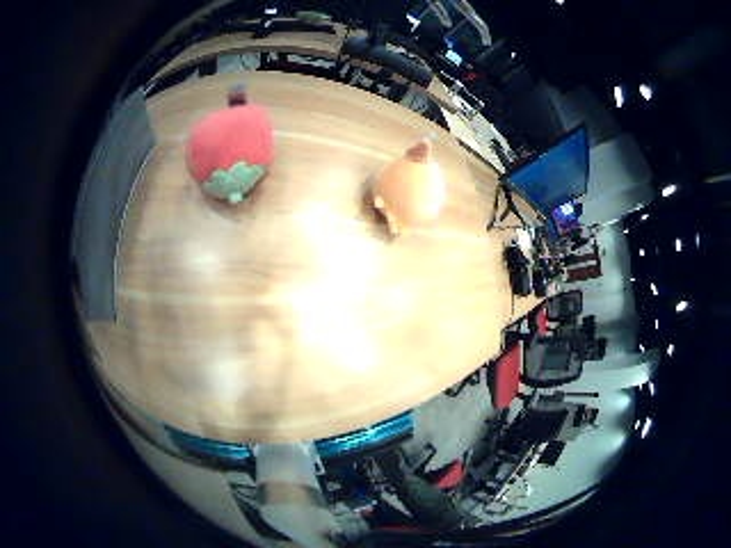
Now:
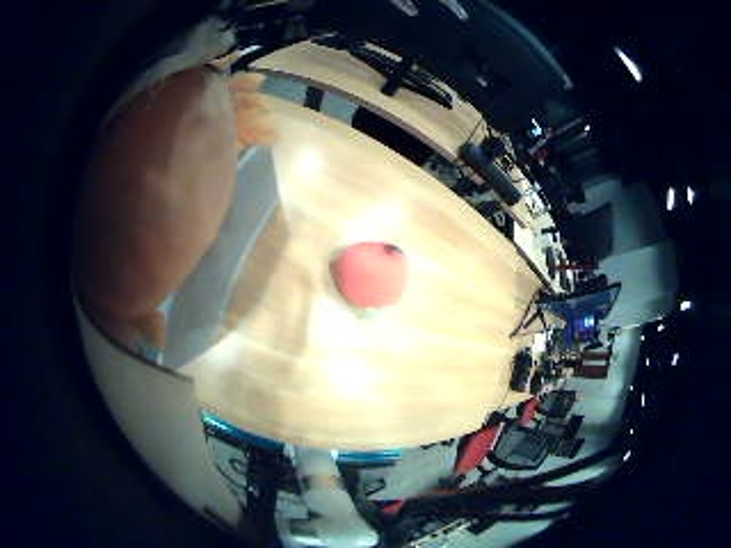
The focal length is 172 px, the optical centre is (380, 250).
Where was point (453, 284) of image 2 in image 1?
[371, 159]
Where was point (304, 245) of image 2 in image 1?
[174, 167]
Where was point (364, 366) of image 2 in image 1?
[258, 286]
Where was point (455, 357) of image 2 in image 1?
[415, 250]
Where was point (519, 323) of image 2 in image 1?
[492, 215]
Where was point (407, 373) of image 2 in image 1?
[339, 285]
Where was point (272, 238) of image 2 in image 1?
[150, 176]
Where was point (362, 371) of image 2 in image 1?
[257, 295]
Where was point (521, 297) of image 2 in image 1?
[485, 189]
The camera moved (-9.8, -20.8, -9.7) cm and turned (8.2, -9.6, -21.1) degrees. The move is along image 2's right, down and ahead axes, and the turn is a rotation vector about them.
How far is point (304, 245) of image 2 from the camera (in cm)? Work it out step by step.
Same point in image 1: (174, 167)
Lens distortion: too large to triangulate
Depth ≈ 30.6 cm
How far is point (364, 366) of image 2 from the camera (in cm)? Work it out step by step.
Same point in image 1: (258, 286)
Lens distortion: too large to triangulate
Depth ≈ 29.9 cm
